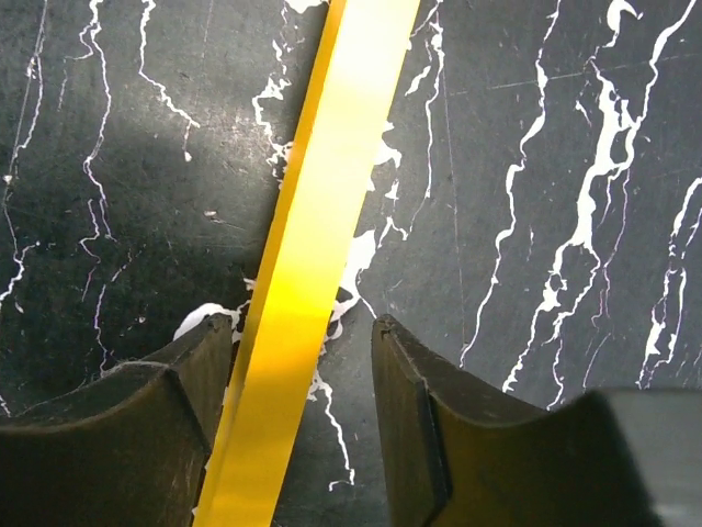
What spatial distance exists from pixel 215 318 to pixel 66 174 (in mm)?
58

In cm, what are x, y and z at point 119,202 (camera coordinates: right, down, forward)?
(-6.7, -1.8, 13.3)

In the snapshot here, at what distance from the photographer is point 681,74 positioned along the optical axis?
0.647ft

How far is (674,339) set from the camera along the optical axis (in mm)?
227

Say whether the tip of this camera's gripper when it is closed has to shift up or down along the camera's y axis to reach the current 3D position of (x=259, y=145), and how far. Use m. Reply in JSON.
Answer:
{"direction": "up", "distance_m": 0.055}

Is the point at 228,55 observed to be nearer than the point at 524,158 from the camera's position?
Yes

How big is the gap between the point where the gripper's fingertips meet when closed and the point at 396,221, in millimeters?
50

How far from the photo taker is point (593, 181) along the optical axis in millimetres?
192

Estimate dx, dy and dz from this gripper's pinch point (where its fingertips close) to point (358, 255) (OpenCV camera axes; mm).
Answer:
(19, -22, 14)

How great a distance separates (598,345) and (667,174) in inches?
3.03

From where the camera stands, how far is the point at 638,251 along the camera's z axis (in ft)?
0.68

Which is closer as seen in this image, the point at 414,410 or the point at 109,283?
the point at 414,410

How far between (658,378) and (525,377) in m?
0.08

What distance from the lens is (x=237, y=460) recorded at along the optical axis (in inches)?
5.56

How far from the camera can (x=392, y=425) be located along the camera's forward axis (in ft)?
0.34

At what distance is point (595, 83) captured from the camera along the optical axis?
18.3 cm

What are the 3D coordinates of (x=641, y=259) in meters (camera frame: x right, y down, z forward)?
(0.123, -0.002, 0.209)

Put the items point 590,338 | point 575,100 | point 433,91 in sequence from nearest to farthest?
point 433,91 < point 575,100 < point 590,338

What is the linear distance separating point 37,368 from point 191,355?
66 millimetres

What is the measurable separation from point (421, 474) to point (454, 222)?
11.3 centimetres

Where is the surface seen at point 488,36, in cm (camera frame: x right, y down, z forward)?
(4.6, -7.7, 16.4)

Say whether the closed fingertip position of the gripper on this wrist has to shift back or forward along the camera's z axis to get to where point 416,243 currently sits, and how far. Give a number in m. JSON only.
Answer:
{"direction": "forward", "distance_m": 0.021}

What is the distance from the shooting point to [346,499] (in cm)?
18.0

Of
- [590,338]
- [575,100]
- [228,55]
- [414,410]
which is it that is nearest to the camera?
[414,410]

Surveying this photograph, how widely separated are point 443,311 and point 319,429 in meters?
0.06

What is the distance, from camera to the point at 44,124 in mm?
123

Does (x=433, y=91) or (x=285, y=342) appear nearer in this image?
(x=285, y=342)
